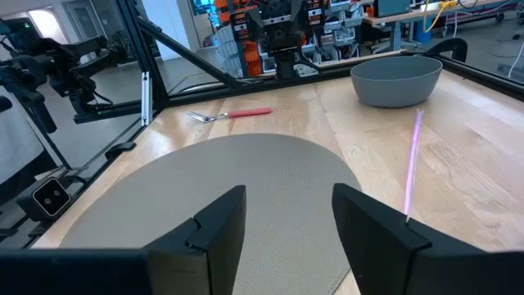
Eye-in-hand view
Query: Sideways distance, fingertips to the long pink utensil @ (x=413, y=152)?
Result: right: 201mm
Query: Give the along-axis distance from the fingertip plane to the long pink utensil @ (x=413, y=152).
Result: 250mm
